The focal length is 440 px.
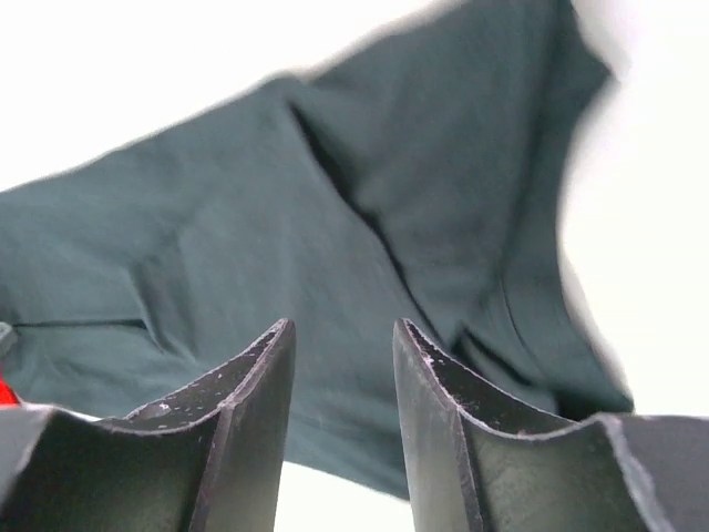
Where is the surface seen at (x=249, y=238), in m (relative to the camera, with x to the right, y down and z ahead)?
(-0.061, -0.018, 0.254)

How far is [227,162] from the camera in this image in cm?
24.2

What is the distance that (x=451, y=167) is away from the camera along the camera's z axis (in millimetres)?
176

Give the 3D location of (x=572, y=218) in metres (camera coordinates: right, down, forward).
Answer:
(0.084, -0.020, 0.166)

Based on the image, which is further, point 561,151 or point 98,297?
point 98,297

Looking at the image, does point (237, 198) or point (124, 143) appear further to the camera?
point (124, 143)

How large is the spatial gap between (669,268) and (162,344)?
0.978ft

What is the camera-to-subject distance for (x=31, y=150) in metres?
0.36

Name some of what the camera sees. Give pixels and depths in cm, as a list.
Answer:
- crumpled dark cloth (278, 223): 23.5 cm

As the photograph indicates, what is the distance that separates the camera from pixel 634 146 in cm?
14.9

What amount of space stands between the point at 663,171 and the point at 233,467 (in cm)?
16.1

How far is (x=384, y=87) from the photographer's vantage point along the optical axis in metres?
0.17

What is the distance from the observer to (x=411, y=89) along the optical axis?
16.4cm

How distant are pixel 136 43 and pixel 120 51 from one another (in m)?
0.02

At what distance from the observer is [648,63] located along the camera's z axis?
0.459 ft

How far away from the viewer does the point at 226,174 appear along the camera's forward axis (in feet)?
0.81

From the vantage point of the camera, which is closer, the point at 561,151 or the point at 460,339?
the point at 561,151

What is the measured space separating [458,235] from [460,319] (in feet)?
0.12
